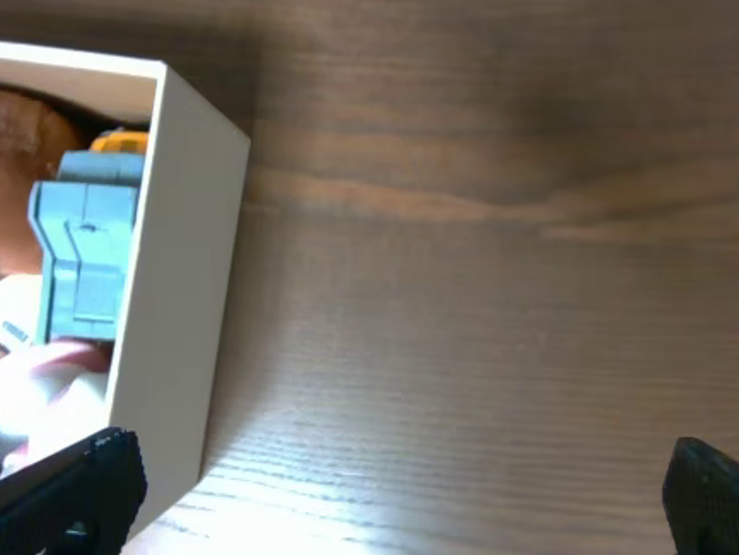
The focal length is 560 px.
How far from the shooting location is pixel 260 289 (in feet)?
0.975

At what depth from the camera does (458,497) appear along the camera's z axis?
28.3cm

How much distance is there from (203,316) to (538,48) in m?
0.219

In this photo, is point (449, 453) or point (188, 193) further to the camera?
point (449, 453)

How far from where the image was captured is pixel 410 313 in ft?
0.948

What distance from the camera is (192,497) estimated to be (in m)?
0.296

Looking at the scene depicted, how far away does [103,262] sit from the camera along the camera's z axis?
0.235 meters

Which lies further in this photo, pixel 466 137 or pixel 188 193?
pixel 466 137

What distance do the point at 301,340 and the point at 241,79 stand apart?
0.145m

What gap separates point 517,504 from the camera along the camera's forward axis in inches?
11.02

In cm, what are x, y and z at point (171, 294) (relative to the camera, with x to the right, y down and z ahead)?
(-8.0, 0.7, 22.9)

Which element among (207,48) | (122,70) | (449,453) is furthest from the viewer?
(207,48)

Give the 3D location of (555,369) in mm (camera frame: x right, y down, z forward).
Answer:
(96, 47, 280)

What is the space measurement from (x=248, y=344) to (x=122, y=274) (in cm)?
8.1

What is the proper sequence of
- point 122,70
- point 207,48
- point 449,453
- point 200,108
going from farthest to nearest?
point 207,48 → point 449,453 → point 200,108 → point 122,70

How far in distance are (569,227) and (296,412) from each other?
172mm

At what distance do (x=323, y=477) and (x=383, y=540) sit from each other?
0.146ft

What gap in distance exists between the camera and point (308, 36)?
11.79 inches

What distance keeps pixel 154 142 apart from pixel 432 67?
0.519 feet

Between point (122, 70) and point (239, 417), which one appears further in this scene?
point (239, 417)

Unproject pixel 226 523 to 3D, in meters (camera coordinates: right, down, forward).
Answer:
(-0.075, 0.129, 0.294)

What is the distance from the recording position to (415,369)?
0.288 m

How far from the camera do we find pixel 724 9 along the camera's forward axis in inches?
10.94
